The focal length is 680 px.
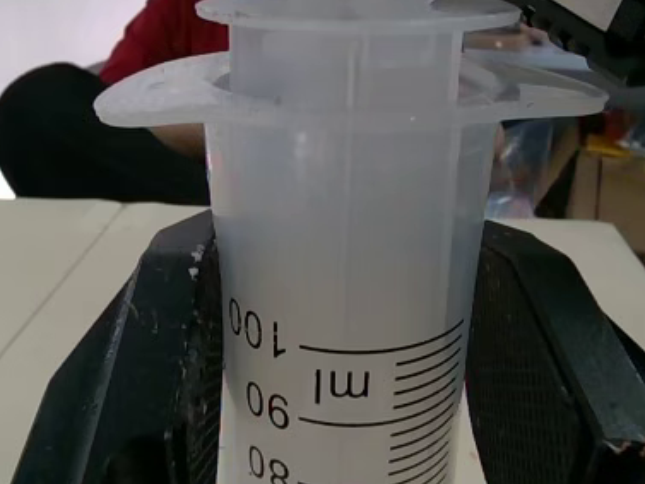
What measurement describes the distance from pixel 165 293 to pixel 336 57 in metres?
0.032

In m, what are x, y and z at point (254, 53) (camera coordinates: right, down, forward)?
(-0.008, -0.022, 0.077)

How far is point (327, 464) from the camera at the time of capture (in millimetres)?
88

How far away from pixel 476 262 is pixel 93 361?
48 mm

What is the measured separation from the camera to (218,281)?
8.8 cm

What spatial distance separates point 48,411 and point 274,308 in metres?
0.028

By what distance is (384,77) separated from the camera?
2.87 inches

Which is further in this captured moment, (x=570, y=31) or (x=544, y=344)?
(x=570, y=31)

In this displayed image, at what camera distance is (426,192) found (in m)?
0.077

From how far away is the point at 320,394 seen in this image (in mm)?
84

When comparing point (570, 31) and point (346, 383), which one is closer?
point (346, 383)

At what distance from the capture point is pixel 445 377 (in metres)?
0.089

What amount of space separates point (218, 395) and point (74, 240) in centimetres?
43.5

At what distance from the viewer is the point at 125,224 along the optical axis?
0.512m

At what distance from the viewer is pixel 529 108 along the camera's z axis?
0.269 feet

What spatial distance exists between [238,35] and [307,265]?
0.029 m

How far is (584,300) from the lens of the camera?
0.246 ft

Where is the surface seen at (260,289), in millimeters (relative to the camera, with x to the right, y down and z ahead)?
(-8, 6, 83)

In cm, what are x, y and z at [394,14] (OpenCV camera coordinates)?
(0.8, -2.5, 7.3)

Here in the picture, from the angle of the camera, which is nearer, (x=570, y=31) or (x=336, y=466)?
(x=336, y=466)
